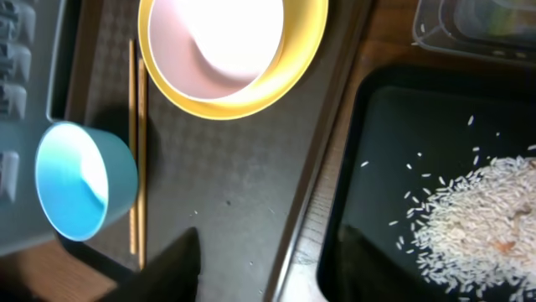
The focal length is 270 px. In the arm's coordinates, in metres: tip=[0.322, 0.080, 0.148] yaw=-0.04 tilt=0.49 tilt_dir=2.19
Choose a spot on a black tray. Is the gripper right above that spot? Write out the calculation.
Black tray: pixel (417, 103)
Going straight down, the gripper lands at: (319, 181)
Offset right in the picture ≈ 0.075 m
Offset up in the picture ≈ 0.066 m
Picture right, in the arm's axes = (cos(yaw), sin(yaw)) = (cos(-0.04), sin(-0.04)) = (0.999, -0.040)
Picture up, in the arm's axes = (-sin(yaw), cos(yaw)) = (0.040, 0.999)
Move = offset right * picture right + offset up * picture up = 0.075 * (0.999, -0.040) + 0.066 * (0.040, 0.999) = (0.078, 0.063) m
Goal = tip + move = (0.322, 0.080) + (0.078, 0.063) = (0.400, 0.143) m
Length of the move = sqrt(0.078^2 + 0.063^2) = 0.100 m
Lined up (within 0.02 m)? 0.100 >= 0.02, so no
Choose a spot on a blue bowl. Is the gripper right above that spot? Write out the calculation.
Blue bowl: pixel (86, 172)
Going straight down, the gripper lands at: (319, 181)
Offset right in the picture ≈ -0.281 m
Offset up in the picture ≈ -0.006 m, after correcting for the viewing angle (in raw pixels, the point is above the landing spot)
Picture right, in the arm's axes = (cos(yaw), sin(yaw)) = (cos(-0.04), sin(-0.04)) = (0.999, -0.040)
Picture up, in the arm's axes = (-sin(yaw), cos(yaw)) = (0.040, 0.999)
Move = offset right * picture right + offset up * picture up = -0.281 * (0.999, -0.040) + (-0.006) * (0.040, 0.999) = (-0.281, 0.005) m
Goal = tip + move = (0.322, 0.080) + (-0.281, 0.005) = (0.041, 0.085) m
Length of the move = sqrt((-0.281)^2 + 0.005^2) = 0.281 m
Lined up (within 0.02 m)? 0.281 >= 0.02, so no
